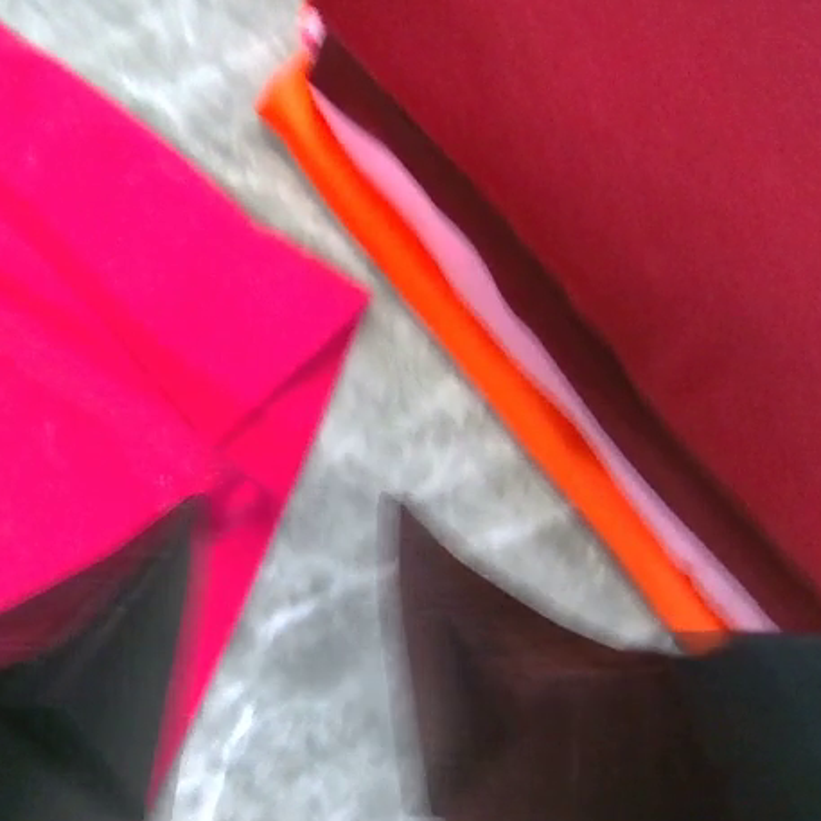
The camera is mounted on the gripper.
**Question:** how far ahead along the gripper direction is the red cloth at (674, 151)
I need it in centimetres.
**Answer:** 2.4 centimetres

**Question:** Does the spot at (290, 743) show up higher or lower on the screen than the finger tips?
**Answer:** lower

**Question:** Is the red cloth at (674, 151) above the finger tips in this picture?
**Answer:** yes

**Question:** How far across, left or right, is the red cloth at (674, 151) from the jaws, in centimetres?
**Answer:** right by 6.2 centimetres

